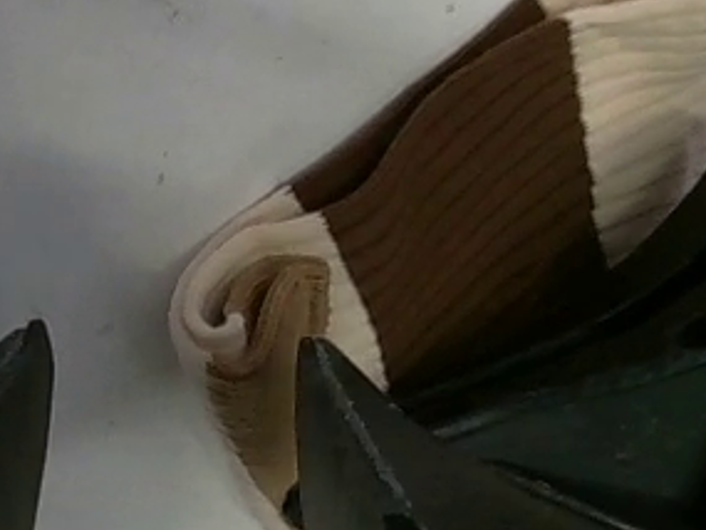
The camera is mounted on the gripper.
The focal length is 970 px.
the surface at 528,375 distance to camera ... 0.188 meters
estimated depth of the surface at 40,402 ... 0.135 meters
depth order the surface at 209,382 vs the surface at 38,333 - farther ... The surface at 209,382
